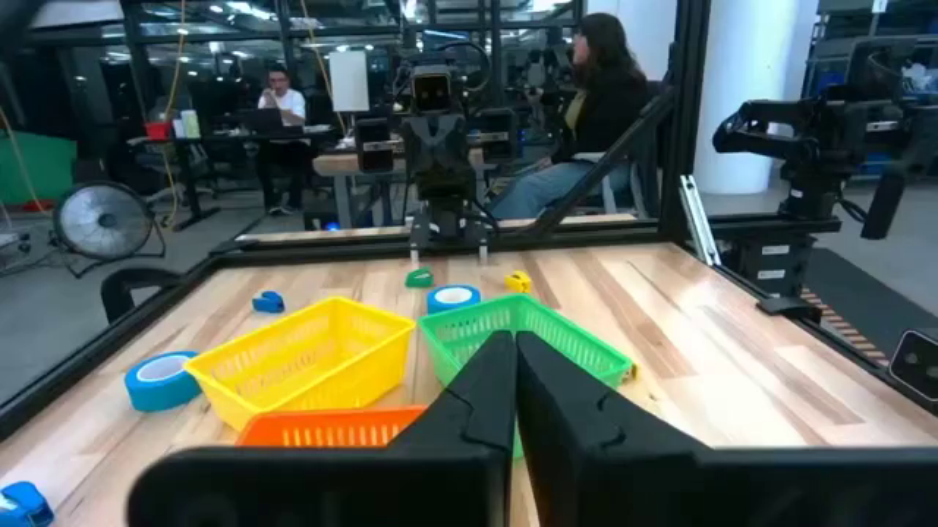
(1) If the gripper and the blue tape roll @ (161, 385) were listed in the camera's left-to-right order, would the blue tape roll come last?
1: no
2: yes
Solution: 1: no
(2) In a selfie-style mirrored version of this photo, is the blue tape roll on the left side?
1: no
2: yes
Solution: 1: no
